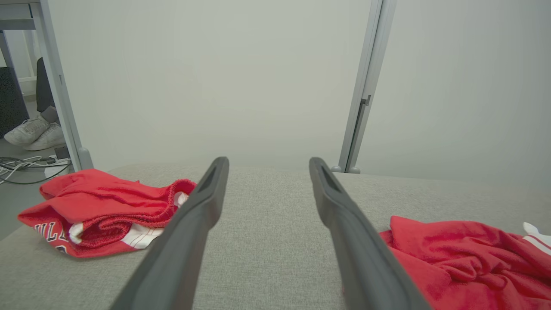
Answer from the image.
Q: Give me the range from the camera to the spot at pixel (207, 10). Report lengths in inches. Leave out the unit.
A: 23.5
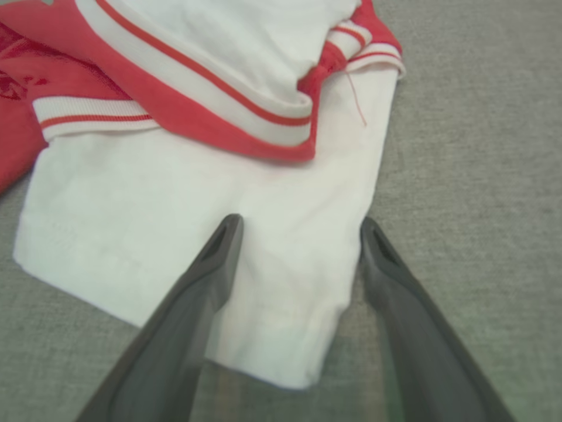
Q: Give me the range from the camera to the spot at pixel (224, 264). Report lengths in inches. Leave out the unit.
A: 3.3
